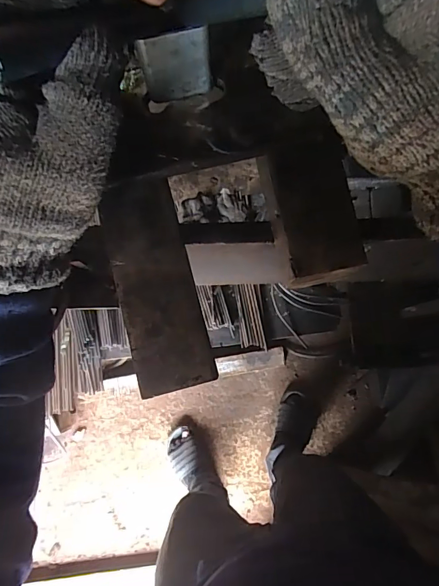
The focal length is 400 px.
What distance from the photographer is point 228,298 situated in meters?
0.854

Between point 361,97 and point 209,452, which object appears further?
point 209,452

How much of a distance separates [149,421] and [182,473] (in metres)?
0.179

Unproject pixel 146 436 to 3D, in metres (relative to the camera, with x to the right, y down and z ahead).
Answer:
(-0.220, 0.434, 1.215)

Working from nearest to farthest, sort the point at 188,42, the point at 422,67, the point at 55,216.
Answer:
the point at 422,67
the point at 55,216
the point at 188,42

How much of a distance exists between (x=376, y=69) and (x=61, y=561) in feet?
4.725

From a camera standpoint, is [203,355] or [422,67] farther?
[203,355]

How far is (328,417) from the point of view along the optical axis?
1202mm

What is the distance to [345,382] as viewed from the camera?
1.221 metres

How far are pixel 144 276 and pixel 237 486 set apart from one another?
109.2 cm

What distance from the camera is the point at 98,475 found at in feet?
3.959

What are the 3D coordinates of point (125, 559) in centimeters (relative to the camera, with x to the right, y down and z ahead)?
(-27.3, 77.8, 117.5)

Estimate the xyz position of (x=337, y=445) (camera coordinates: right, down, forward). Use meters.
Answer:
(0.347, 0.449, 1.185)

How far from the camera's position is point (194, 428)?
1207 millimetres

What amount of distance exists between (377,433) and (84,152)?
118.4 centimetres

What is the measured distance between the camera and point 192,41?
224mm

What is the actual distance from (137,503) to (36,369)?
44.13 inches

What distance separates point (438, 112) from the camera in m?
0.148

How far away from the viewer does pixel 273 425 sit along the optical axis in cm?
120.0

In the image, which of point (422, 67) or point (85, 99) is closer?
point (422, 67)

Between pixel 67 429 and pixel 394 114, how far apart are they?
1261 millimetres

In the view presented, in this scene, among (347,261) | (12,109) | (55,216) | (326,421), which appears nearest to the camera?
(12,109)

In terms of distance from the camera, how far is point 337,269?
0.849 ft
